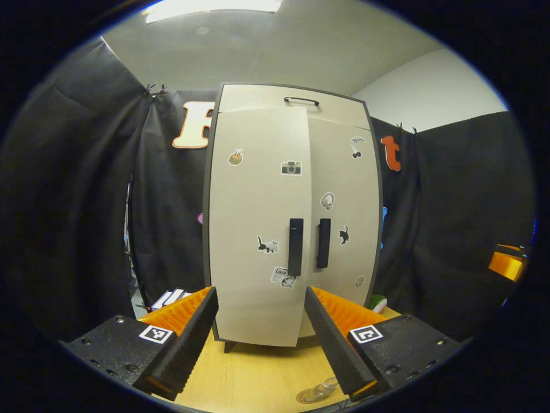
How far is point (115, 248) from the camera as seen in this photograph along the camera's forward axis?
546mm

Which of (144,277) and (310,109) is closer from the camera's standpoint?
(310,109)

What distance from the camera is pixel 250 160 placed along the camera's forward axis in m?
0.41

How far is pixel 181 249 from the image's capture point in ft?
2.47

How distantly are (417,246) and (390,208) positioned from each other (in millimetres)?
336

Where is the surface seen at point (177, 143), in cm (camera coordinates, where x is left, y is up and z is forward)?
(45.5, 34.6, 73.4)

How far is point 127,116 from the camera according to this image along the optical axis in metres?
0.53

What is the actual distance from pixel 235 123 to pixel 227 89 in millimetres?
189

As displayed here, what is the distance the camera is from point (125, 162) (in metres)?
0.60

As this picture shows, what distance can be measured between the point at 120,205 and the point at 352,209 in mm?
894

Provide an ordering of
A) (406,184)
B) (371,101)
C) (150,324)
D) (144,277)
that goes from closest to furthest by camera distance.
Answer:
(150,324) → (144,277) → (406,184) → (371,101)

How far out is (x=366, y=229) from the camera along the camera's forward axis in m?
0.47

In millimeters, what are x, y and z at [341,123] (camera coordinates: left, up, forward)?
(-216, 299, 501)

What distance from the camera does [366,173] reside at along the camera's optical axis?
484 mm

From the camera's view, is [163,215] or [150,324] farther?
[163,215]

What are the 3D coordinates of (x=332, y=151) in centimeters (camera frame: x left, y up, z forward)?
(-16.2, 17.4, 47.3)

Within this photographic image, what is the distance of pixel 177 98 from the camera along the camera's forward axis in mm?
736

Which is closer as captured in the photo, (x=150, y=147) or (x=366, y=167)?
(x=366, y=167)

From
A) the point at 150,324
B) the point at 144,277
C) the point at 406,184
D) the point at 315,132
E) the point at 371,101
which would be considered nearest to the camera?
the point at 150,324

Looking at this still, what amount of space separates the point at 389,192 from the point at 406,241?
358 mm

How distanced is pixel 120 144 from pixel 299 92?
766mm

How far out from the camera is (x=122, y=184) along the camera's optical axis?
59.7cm

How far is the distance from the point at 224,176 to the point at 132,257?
0.68 metres
